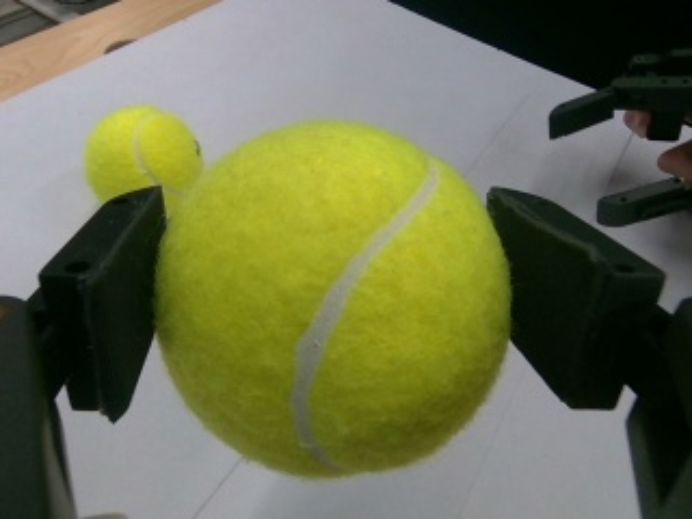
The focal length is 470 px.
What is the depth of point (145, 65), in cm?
39.2
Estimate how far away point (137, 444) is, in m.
0.212
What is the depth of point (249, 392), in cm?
8.0
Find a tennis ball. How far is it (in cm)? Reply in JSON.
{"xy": [334, 312], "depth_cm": 7.4}
